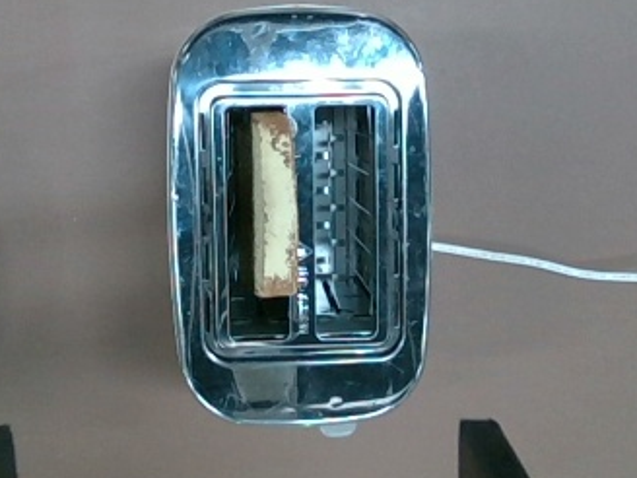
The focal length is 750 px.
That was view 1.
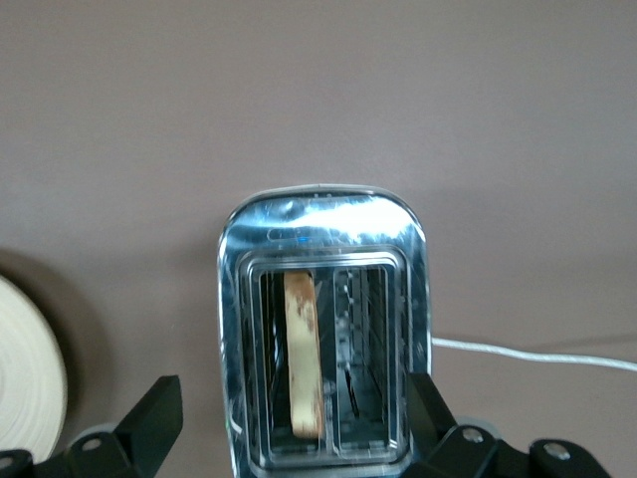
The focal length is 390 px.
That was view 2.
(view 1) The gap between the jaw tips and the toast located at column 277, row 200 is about 29.1cm.
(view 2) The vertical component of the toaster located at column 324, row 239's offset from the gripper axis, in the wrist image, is 4.8cm up.
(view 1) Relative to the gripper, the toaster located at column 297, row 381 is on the right.
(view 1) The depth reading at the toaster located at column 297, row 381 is 45.3cm.
